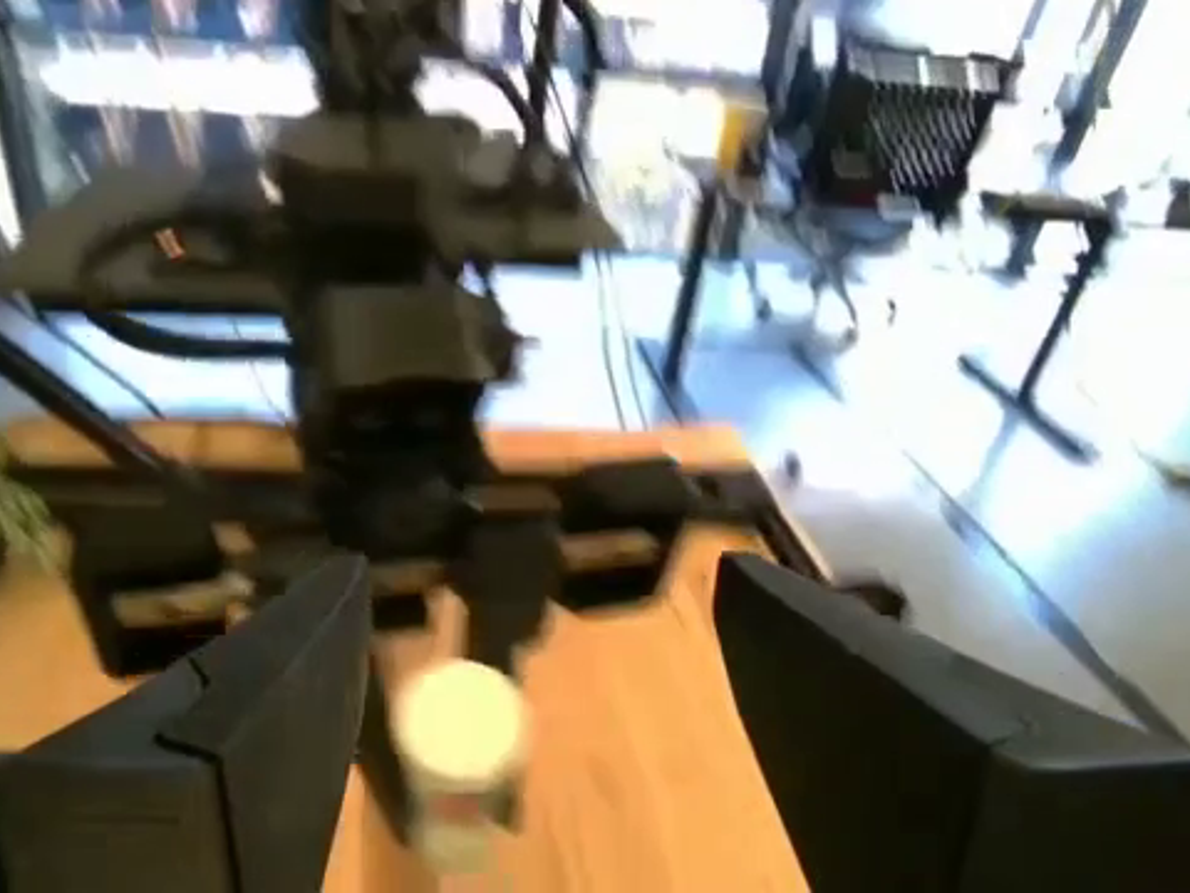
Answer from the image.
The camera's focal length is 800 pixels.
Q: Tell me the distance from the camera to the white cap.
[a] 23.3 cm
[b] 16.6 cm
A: [b] 16.6 cm
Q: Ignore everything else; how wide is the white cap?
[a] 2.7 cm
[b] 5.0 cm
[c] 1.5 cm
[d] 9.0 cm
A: [a] 2.7 cm
